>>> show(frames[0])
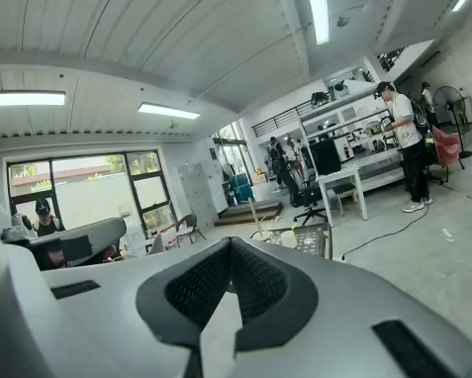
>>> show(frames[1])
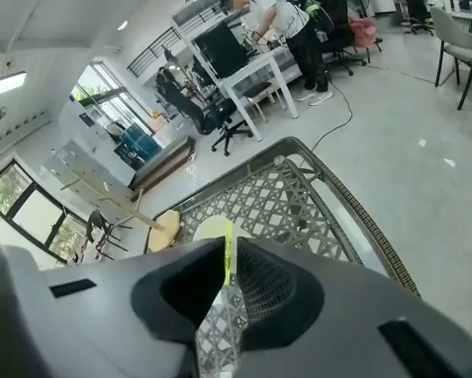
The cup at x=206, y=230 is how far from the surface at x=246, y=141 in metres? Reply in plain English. A string stretched from the surface at x=246, y=141 to the cup at x=206, y=230 would measure 1.70 m.
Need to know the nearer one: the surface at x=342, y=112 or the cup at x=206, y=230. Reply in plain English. Comparing how far the surface at x=342, y=112 and the cup at x=206, y=230 are from the camera, the nearer is the cup at x=206, y=230.
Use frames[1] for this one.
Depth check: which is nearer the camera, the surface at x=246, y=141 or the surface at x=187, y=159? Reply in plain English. In the depth comparison of the surface at x=246, y=141 and the surface at x=187, y=159, the closer one is the surface at x=246, y=141.
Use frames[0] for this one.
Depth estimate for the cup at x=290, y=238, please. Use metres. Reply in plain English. From where the picture was taken, the cup at x=290, y=238 is about 0.90 m away.
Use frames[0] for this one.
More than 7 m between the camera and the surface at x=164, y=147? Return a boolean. false
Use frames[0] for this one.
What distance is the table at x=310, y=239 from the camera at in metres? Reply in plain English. The camera sees the table at x=310, y=239 at a depth of 0.93 m.
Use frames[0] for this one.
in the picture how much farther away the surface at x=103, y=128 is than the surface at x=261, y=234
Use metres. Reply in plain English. Subtracting the depth of the surface at x=261, y=234 from that of the surface at x=103, y=128 gives 1.05 m.
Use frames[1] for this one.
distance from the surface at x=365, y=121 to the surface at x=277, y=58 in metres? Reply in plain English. The direct distance between the surface at x=365, y=121 and the surface at x=277, y=58 works out to 2.12 m.
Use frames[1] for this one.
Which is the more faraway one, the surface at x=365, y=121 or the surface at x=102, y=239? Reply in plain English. Of the surface at x=365, y=121 and the surface at x=102, y=239, the more distant from the viewpoint is the surface at x=102, y=239.
